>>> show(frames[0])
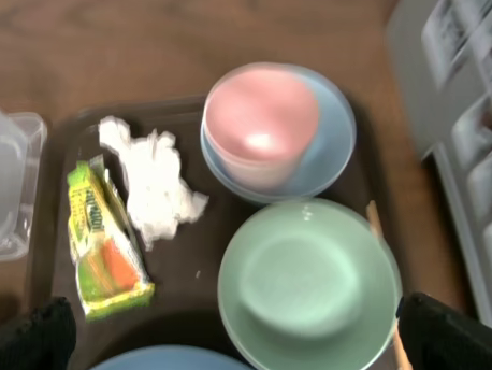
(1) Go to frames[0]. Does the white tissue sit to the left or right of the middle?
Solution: left
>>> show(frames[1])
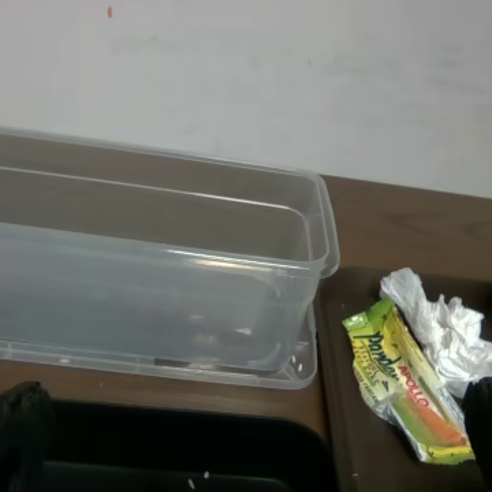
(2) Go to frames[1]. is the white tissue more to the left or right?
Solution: right
